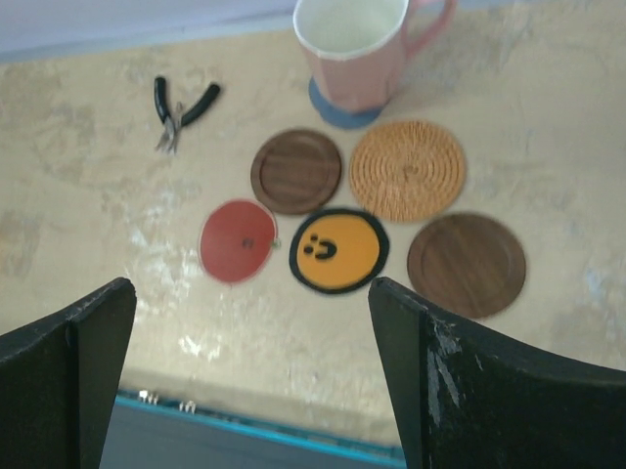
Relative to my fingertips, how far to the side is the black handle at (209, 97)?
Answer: left 4.9 cm
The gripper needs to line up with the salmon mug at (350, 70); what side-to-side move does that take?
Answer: right 7.3 cm
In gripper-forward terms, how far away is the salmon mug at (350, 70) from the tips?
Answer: 21.9 cm
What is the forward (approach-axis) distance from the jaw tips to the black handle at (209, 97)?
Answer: 32.8 cm
